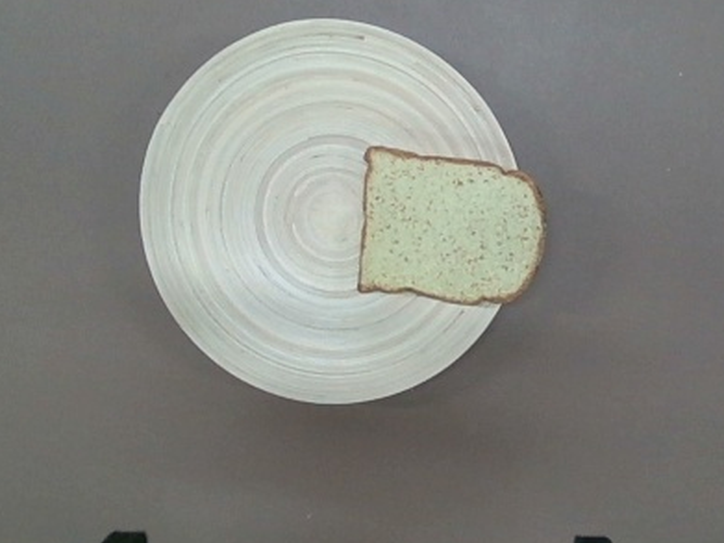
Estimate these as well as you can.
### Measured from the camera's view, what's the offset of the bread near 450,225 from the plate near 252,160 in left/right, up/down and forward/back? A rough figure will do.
6 in right, then 2 in down, then 1 in back.

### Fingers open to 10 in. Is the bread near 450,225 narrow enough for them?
Yep.

